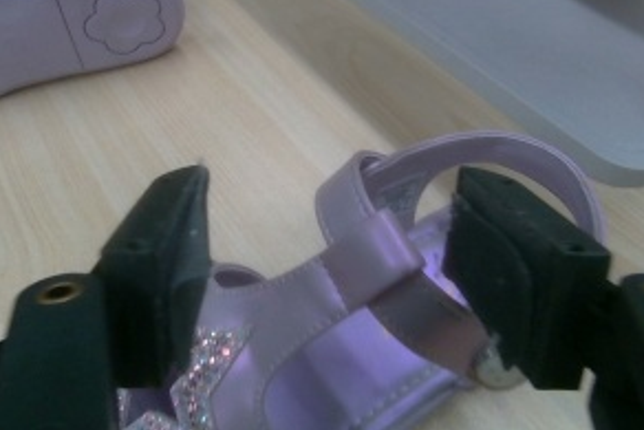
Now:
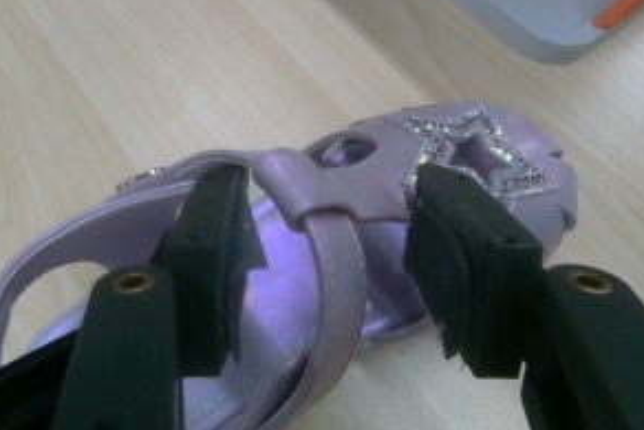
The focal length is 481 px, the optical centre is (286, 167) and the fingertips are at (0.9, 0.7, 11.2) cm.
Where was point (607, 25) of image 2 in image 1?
out of view
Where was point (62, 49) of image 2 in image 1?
[112, 194]
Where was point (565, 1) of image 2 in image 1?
[635, 114]
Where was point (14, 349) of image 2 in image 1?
out of view
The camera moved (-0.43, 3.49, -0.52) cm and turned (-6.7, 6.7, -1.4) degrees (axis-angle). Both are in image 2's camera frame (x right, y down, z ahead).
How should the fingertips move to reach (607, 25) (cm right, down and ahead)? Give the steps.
In image 1: out of view, so can't triangulate
Estimated depth ≈ 21.4 cm
Right of the camera ≈ 14.5 cm
Down from the camera ≈ -6.4 cm
Offset = (right, down, depth) - fingertips = (14.5, -6.4, 21.4) - (0.9, 0.7, 11.2) = (13.6, -7.1, 10.2) cm
Is that point where the fingertips would close? no
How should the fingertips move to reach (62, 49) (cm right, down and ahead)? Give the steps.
In image 1: (112, 194)
Lens distortion: small
Without the rotation = (112, 194) rotated by (6.7, -6.7, 1.4) degrees = (45, 132)
Shift in y = 132 - 49 = 83 px
Pixels from centre = 132 - 167 = -35 px
Depth = (focal length · move down - pixels from centre · move ahead) / shift = (481 · 3.49 - (-35) · (-0.52)) / 83 = (1678.69 - 18.2) / 83 = 1660.49 / 83 = 20.0 cm
Right of the camera = (x - centre x) · depth / focal length = (62 - 286) · 20.0 / 481 = -9.3 cm
Down from the camera = (y - centre y) · depth / focal length = (49 - 167) · 20.0 / 481 = -4.9 cm
Offset = (right, down, depth) - fingertips = (-9.3, -4.9, 20.0) - (0.9, 0.7, 11.2) = (-10.2, -5.6, 8.8) cm
Is that point where the fingertips would close? no
